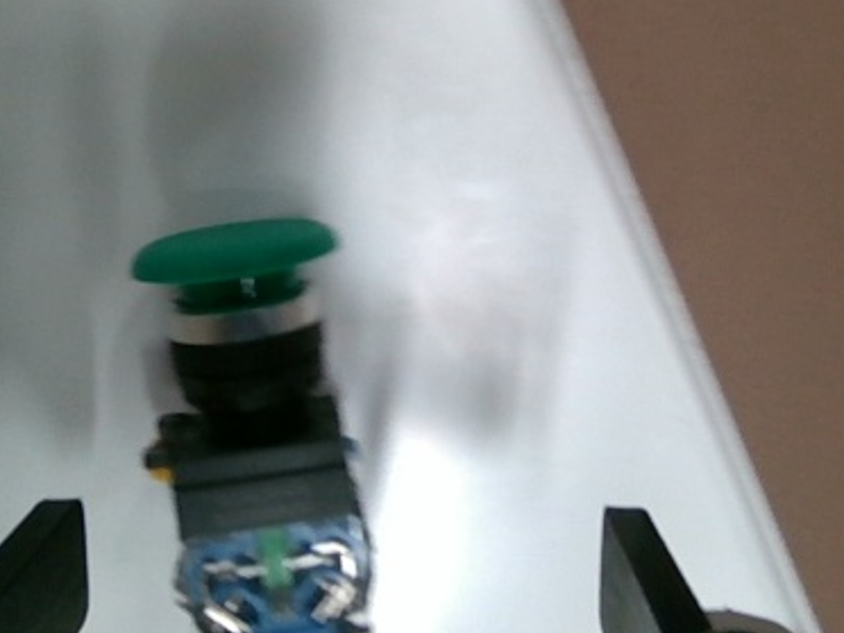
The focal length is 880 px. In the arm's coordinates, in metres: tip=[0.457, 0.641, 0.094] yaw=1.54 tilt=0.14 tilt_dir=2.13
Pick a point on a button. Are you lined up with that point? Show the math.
Button: pixel (243, 400)
Spot straight below the gripper: (348, 509)
Offset right in the picture ≈ -0.020 m
Offset up in the picture ≈ 0.020 m
Picture right, in the arm's axes = (cos(yaw), sin(yaw)) = (cos(1.54), sin(1.54)) = (0.031, 1.000)
Picture up, in the arm's axes = (-sin(yaw), cos(yaw)) = (-1.000, 0.031)
Move = offset right * picture right + offset up * picture up = -0.020 * (0.031, 1.000) + 0.020 * (-1.000, 0.031) = (-0.021, -0.019) m
Goal = tip + move = (0.457, 0.641) + (-0.021, -0.019) = (0.436, 0.622) m
Distance to move = sqrt((-0.021)^2 + (-0.019)^2) = 0.028 m
Lined up (within 0.02 m)? 0.028 >= 0.02, so no
